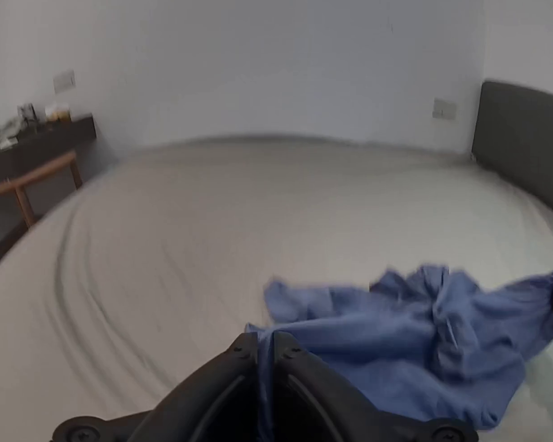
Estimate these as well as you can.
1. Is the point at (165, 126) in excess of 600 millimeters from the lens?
Yes.
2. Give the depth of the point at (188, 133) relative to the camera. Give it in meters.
1.25 meters.
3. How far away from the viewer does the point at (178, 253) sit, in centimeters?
49 centimeters.
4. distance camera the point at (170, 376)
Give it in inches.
11 inches.
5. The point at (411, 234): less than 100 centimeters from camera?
Yes.
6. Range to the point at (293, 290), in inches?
16 inches.
